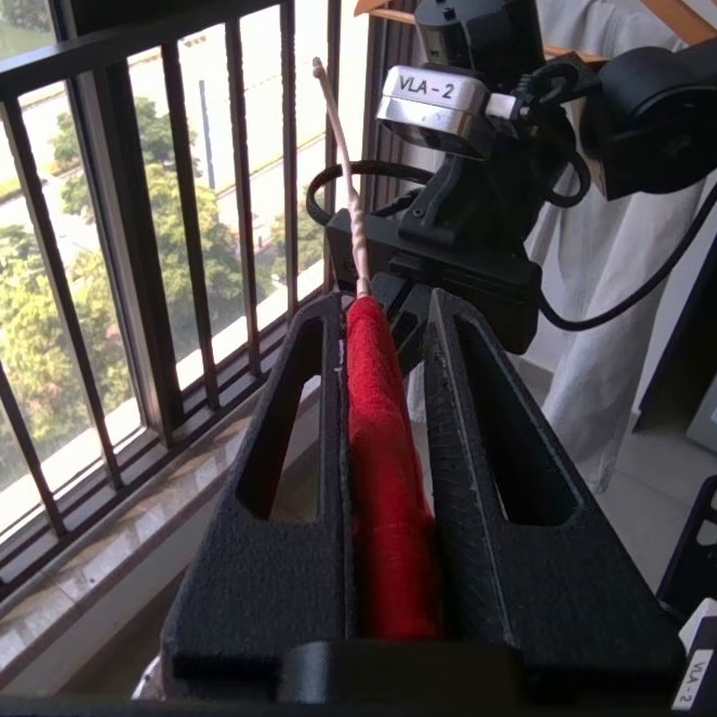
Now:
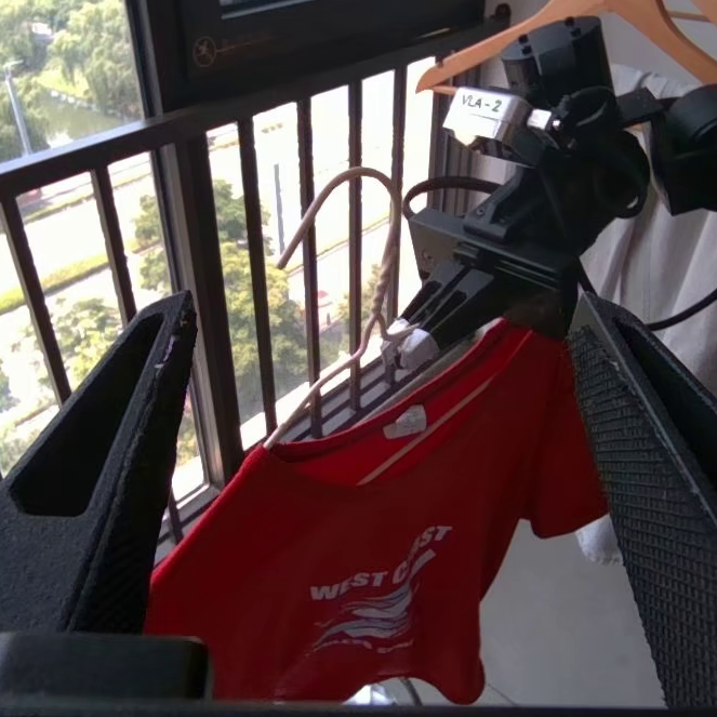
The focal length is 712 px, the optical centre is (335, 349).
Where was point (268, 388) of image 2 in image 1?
[203, 320]
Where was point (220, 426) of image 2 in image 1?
[154, 364]
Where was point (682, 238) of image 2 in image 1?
hidden
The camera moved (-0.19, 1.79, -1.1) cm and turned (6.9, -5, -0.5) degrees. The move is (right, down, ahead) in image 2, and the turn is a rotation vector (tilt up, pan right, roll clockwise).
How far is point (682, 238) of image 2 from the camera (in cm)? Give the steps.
Match in image 1: hidden, so can't triangulate
Depth by eye ≈ 86.2 cm
